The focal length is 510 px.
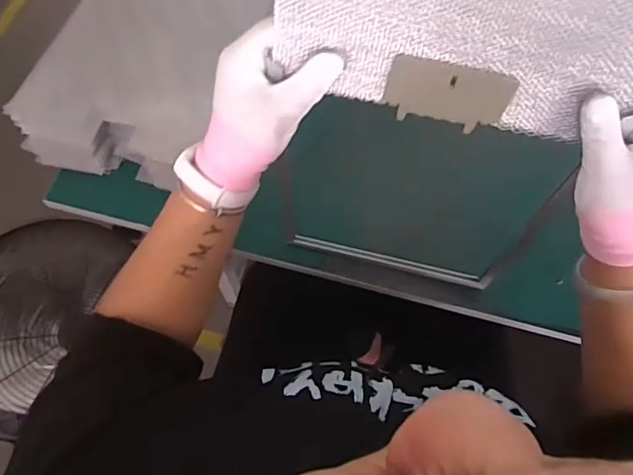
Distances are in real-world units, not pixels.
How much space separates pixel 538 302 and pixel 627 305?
0.673ft

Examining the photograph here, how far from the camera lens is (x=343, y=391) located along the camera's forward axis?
36.9cm

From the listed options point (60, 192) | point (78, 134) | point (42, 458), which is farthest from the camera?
point (60, 192)

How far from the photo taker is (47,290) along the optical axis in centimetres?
103.5

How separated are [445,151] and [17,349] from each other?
885mm

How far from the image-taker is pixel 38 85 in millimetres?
637

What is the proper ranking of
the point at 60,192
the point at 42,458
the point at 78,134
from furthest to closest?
the point at 60,192, the point at 78,134, the point at 42,458

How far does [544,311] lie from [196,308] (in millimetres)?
415

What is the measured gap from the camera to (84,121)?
2.034 feet

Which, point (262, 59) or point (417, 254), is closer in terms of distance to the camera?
point (262, 59)

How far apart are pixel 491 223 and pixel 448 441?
64.6cm

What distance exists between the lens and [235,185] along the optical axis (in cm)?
39.5

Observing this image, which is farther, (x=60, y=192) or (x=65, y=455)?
(x=60, y=192)

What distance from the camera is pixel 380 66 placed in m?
0.352

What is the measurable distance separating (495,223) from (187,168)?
475 millimetres

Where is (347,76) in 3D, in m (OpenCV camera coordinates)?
(0.022, -0.115, 0.362)

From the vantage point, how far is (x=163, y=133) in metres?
0.644

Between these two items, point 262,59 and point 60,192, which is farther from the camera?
point 60,192

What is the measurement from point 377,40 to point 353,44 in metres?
0.016

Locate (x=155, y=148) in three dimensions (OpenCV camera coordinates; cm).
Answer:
(-20.3, -11.3, 64.1)

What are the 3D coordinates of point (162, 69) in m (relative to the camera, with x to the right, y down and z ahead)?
(-0.197, -0.215, 0.651)

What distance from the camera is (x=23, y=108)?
2.046ft

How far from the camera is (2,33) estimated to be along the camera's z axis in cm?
190.4
